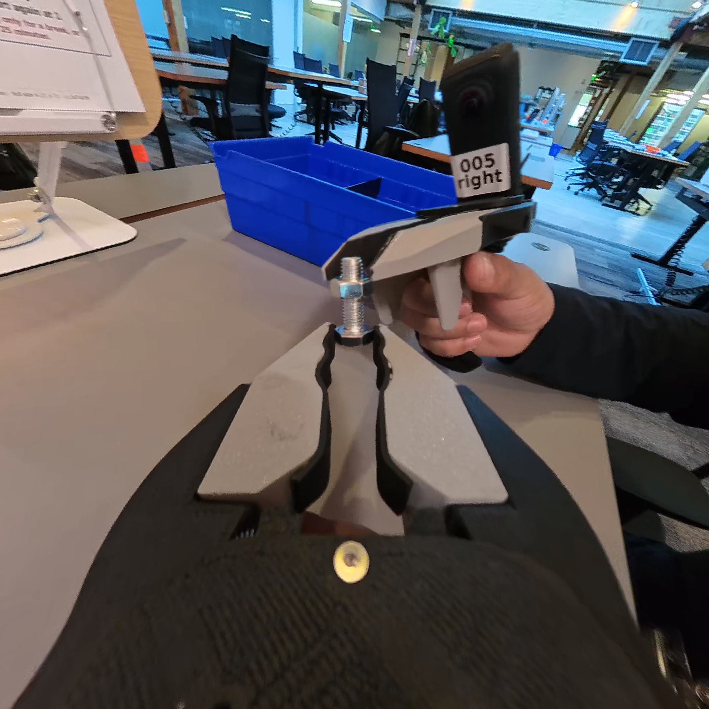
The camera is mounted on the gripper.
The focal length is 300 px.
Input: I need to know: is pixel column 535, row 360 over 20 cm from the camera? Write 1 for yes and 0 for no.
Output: 1
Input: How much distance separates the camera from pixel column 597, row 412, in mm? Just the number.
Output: 273
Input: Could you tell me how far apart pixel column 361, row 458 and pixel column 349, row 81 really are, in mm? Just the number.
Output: 5387
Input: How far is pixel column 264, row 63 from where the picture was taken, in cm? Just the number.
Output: 239.0
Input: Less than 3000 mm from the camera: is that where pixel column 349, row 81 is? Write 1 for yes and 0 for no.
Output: 0
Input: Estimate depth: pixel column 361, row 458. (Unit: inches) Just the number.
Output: 8.0
